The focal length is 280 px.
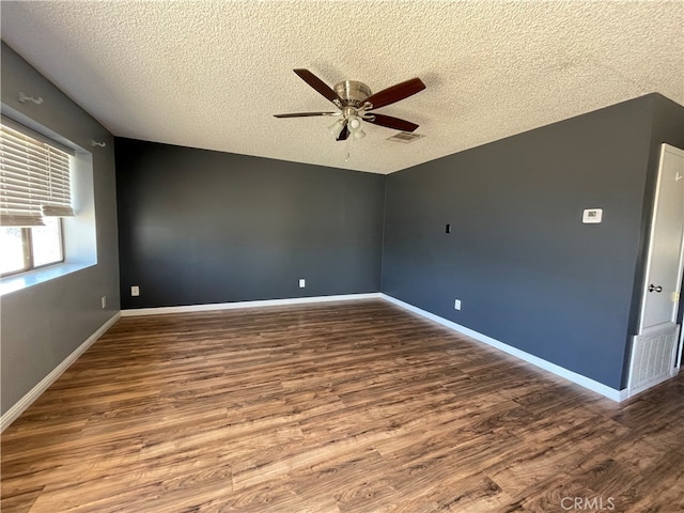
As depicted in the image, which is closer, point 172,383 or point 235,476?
point 235,476

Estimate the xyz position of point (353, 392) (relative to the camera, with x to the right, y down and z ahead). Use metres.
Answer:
(0.09, 1.09, 2.24)

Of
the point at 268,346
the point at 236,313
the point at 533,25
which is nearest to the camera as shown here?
the point at 533,25

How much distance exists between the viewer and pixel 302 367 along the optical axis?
104 inches

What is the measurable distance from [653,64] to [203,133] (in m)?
3.83

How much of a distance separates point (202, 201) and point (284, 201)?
118 cm

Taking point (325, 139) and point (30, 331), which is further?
point (325, 139)

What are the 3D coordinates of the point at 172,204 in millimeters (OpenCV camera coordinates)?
(-2335, -714, 3865)

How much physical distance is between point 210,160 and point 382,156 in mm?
2451

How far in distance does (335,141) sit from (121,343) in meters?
3.26

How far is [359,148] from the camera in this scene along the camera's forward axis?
362 cm

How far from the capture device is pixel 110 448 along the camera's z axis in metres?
1.61

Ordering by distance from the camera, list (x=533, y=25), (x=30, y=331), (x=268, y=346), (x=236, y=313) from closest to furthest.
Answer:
(x=533, y=25) → (x=30, y=331) → (x=268, y=346) → (x=236, y=313)

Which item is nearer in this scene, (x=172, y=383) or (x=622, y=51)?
(x=622, y=51)

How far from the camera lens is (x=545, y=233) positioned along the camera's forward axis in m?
2.71

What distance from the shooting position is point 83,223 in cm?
294

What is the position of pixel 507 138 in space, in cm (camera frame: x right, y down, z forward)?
(179, -128, 304)

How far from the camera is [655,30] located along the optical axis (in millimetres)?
1443

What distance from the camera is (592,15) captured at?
1.37m

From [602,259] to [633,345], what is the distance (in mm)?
711

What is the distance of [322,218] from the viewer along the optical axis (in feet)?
15.7

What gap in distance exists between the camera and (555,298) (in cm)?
264

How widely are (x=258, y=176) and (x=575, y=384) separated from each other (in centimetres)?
445
